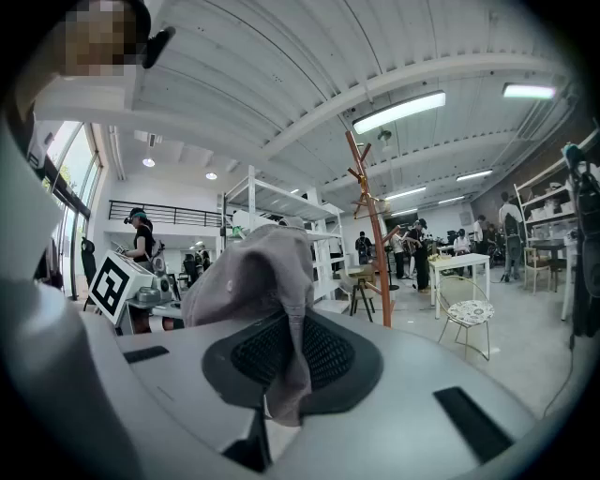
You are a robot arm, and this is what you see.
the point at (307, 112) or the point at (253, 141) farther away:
The point at (253, 141).
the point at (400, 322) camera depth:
1.62 metres.
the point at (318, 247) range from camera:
2.99 metres.
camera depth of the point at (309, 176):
3.16 metres.
